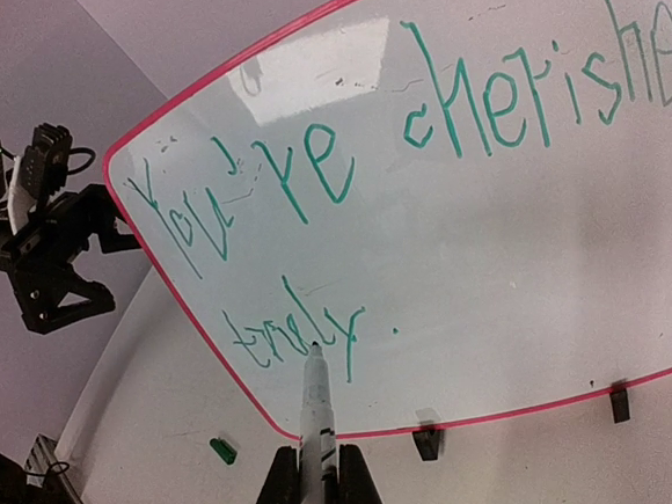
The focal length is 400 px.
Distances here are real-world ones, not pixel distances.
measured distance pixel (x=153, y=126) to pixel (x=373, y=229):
149mm
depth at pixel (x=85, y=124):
664mm
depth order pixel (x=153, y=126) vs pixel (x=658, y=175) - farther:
Pixel (x=153, y=126)
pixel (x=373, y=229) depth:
222mm
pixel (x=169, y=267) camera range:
276mm
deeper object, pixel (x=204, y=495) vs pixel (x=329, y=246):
Pixel (x=204, y=495)
